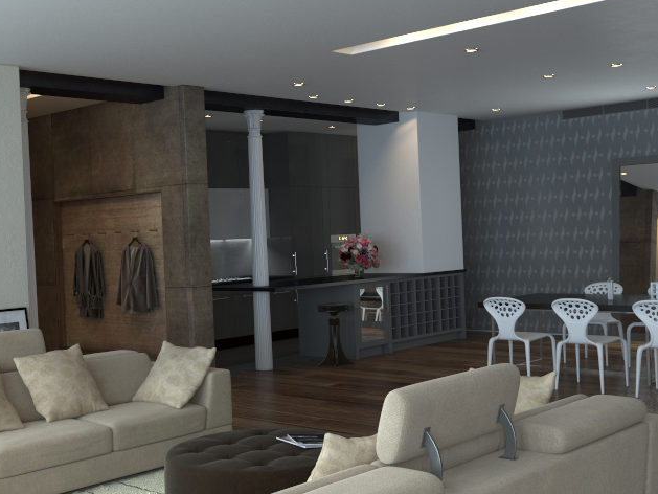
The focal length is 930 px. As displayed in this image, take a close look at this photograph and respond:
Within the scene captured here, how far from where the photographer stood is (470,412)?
3.49 metres

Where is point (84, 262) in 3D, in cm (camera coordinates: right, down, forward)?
(-273, 17, 1022)

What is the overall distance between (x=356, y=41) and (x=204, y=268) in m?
2.91

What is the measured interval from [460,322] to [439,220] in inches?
58.1

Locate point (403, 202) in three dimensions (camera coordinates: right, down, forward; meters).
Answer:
(0.95, -0.57, 12.05)

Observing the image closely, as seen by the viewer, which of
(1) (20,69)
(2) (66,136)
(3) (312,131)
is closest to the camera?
(1) (20,69)

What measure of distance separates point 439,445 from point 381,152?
358 inches

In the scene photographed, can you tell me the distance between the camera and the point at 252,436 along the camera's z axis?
5218mm

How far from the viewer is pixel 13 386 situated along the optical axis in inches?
226

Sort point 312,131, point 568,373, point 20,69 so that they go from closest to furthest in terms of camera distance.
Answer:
1. point 20,69
2. point 568,373
3. point 312,131

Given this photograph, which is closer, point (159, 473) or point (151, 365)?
point (159, 473)

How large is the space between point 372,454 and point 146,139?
6.60 metres

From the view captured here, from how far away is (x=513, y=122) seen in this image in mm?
13027

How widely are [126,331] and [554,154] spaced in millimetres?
6276

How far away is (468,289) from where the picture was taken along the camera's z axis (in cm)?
1360

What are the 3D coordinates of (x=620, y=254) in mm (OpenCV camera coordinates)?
(3677, 98, 11971)

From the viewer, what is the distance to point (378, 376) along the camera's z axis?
9.62m

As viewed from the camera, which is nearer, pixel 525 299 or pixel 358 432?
pixel 358 432

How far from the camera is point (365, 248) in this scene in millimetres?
11288

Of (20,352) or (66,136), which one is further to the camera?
(66,136)

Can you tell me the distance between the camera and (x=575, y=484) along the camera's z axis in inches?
146

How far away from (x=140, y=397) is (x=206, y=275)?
2910mm

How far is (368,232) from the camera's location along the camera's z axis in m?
12.4
